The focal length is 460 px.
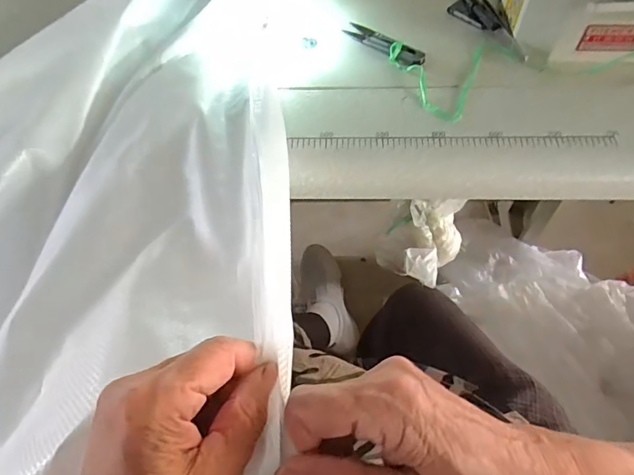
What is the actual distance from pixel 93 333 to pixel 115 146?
0.164 metres

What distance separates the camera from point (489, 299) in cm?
82.0

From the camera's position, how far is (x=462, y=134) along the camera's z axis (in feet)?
1.332

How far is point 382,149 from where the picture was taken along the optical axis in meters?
0.404

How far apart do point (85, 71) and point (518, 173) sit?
0.400 m

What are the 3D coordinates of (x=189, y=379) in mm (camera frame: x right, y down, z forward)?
(-50, 56, 181)

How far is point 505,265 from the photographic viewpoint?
0.904 metres

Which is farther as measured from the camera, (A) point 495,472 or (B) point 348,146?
(B) point 348,146

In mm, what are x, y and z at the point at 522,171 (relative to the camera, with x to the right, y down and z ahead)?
(177, -57, 395)

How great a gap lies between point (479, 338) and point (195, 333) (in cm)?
34.4

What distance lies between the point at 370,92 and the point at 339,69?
0.142 feet

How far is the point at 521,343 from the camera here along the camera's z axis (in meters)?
0.755

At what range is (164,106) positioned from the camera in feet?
1.286

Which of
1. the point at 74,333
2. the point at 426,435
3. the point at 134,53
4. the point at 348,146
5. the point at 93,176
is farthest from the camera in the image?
the point at 134,53

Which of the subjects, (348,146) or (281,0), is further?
(281,0)

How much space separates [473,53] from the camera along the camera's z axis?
1.506 ft

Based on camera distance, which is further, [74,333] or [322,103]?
[322,103]

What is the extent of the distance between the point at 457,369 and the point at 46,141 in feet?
1.453

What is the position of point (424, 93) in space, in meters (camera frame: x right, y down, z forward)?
(0.100, -0.134, 0.426)

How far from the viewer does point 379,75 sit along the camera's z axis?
17.62 inches

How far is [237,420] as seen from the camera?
193mm

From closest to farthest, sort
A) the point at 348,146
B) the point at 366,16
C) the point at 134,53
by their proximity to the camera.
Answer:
the point at 348,146, the point at 134,53, the point at 366,16

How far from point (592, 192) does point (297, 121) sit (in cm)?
26.5
